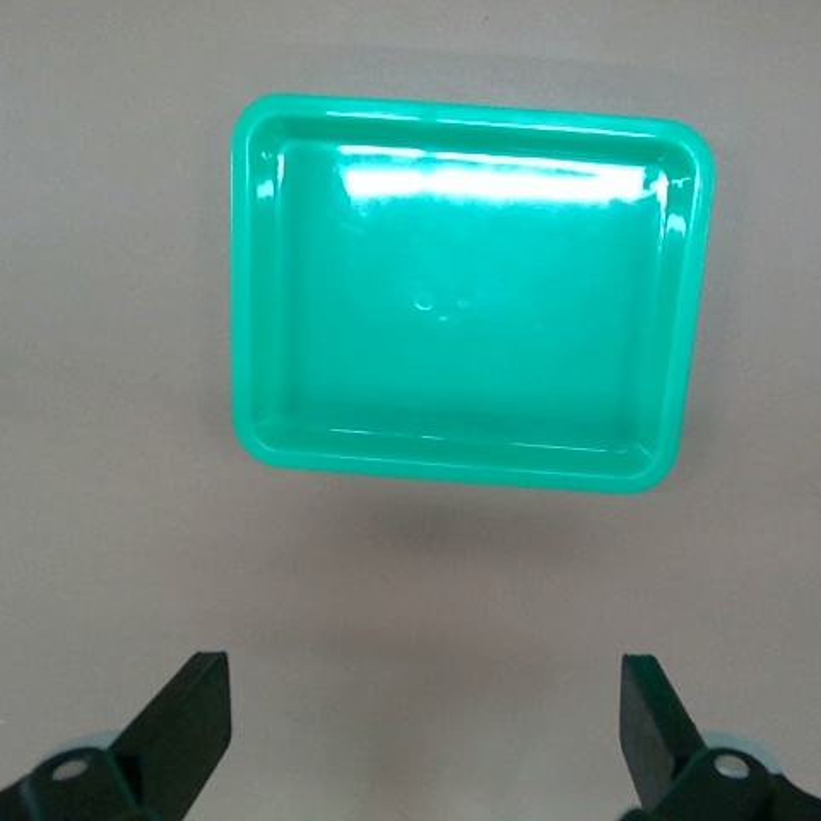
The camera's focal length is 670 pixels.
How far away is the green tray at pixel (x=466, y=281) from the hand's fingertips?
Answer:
around 37.0 centimeters
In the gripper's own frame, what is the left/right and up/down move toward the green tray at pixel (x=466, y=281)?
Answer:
0.8 centimeters right / 13.5 centimeters up
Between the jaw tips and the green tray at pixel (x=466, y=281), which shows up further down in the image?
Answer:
the jaw tips
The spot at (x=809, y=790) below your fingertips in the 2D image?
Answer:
yes
